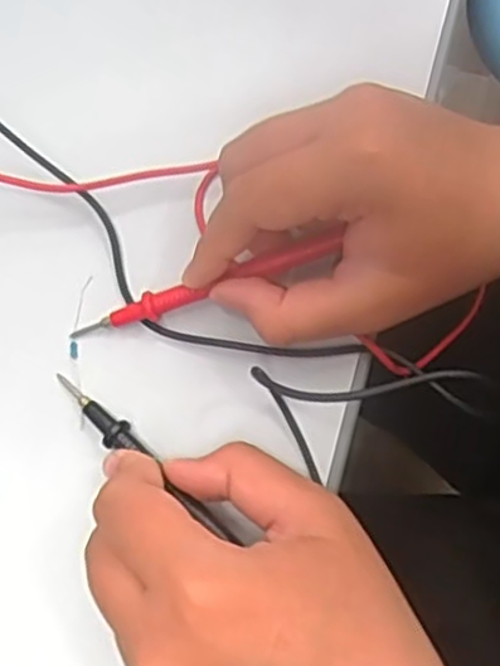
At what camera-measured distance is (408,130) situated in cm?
24.6

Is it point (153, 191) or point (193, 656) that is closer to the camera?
point (193, 656)

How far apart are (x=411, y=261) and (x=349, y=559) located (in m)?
0.09

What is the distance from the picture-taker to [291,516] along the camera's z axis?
0.25m

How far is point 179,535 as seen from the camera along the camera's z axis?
229 millimetres

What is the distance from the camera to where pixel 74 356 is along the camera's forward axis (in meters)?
0.30

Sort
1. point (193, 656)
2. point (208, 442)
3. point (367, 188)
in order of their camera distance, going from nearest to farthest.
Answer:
point (193, 656), point (367, 188), point (208, 442)

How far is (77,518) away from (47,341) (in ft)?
0.21

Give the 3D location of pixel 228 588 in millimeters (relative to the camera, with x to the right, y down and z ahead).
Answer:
(-5, 67, 218)

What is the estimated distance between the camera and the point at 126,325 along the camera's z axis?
302mm

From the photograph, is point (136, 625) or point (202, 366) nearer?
point (136, 625)

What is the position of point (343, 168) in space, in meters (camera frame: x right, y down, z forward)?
(0.028, -0.049, 0.238)

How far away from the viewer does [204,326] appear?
303mm

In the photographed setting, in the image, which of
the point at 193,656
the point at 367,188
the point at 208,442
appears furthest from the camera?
the point at 208,442

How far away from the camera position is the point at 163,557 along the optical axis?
8.86 inches

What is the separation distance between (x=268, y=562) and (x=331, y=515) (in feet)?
0.11

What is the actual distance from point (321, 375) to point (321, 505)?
5.9 centimetres

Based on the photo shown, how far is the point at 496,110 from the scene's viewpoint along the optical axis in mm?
637

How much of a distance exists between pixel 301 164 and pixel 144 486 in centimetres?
10.9

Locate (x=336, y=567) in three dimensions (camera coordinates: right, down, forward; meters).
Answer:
(0.025, 0.067, 0.235)

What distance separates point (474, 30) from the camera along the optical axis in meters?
0.61

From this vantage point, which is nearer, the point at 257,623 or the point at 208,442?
the point at 257,623

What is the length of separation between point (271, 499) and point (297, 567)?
32 millimetres
